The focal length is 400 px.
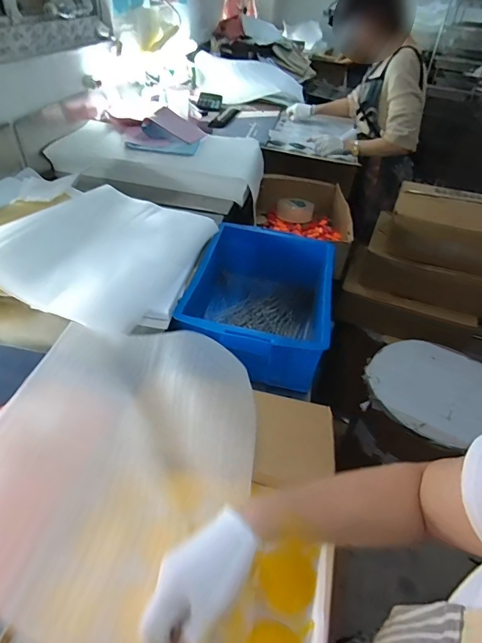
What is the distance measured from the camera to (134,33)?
1.547 m

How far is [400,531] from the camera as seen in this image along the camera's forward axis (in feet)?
1.307

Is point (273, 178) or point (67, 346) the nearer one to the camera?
point (67, 346)

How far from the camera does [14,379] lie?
0.633 metres

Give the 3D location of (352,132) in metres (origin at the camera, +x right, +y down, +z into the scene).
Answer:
(0.463, -0.782, 1.651)

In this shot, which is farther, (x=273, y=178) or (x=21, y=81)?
(x=273, y=178)

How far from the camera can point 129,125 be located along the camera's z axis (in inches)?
52.98

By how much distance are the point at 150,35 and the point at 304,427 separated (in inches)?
73.83

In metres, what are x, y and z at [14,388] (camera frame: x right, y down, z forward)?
(-0.353, 0.104, 0.621)

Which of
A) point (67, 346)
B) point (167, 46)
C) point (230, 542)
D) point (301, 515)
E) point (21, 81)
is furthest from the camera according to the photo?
point (167, 46)

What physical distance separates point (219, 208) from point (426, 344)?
0.770m

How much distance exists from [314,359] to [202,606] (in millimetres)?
502

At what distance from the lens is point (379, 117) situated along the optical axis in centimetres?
148.9

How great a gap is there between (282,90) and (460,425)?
178.1cm

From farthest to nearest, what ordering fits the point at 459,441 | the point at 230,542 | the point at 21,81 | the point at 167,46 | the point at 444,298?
the point at 167,46 > the point at 444,298 > the point at 21,81 > the point at 459,441 > the point at 230,542

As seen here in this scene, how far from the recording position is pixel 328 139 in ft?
4.915

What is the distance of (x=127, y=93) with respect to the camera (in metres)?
1.618

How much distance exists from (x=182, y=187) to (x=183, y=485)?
92.7cm

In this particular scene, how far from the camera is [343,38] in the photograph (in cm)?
151.2

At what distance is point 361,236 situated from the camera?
5.623ft

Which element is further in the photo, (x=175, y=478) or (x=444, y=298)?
(x=444, y=298)

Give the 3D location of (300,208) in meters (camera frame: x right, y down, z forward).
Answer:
(0.206, -0.391, 1.378)

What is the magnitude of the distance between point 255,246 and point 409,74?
858mm
